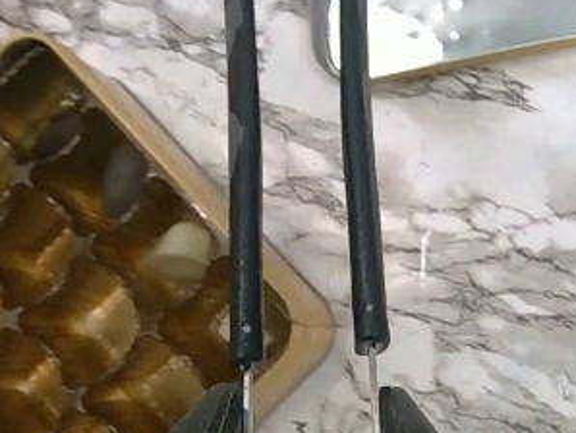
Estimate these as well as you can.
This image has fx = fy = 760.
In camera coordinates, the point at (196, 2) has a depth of 38 centimeters.
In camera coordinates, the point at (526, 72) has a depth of 32 centimeters.
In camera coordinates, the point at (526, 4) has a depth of 33 centimeters.
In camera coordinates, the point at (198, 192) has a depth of 30 centimeters.
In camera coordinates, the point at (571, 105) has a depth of 32 centimeters.
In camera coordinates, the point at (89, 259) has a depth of 32 centimeters.
